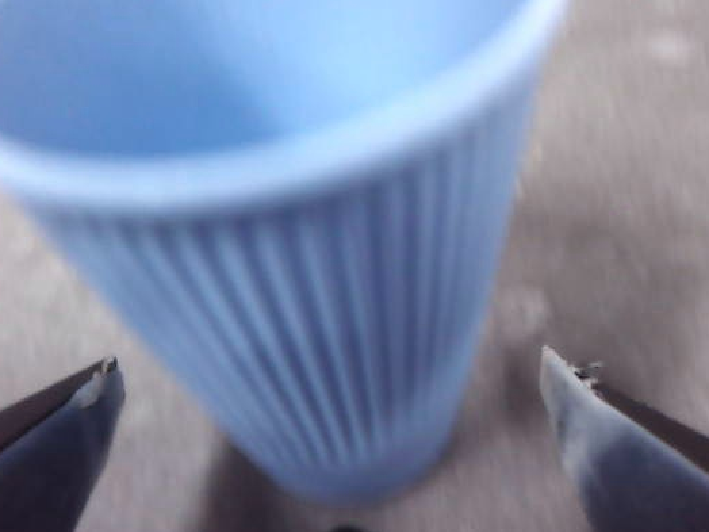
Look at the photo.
Query: Say the depth of pixel column 694, row 517.
(A) 55 mm
(B) 90 mm
(C) 34 mm
Result: B
Query: Pixel column 609, row 317 to pixel column 257, row 276, how far?
(A) 128 mm
(B) 82 mm
(C) 53 mm
Result: A
Query: How far would I have to move to get from pixel column 464, row 257 to pixel column 694, row 517 in a straight line?
(A) 34 mm
(B) 52 mm
Result: B
Query: Please report the distance between the lens and pixel column 410, row 387.
(A) 193 mm
(B) 100 mm
Result: B
Query: What's the distance from my viewpoint to pixel column 464, row 257?
(A) 81 mm
(B) 55 mm
Result: A
Query: How far from the camera would you say pixel column 609, row 317 is?
(A) 166 mm
(B) 87 mm
(C) 46 mm
Result: A
Query: In terms of depth, which comes first from the camera: pixel column 679, row 67 or pixel column 257, row 276?
(A) pixel column 679, row 67
(B) pixel column 257, row 276
Result: B
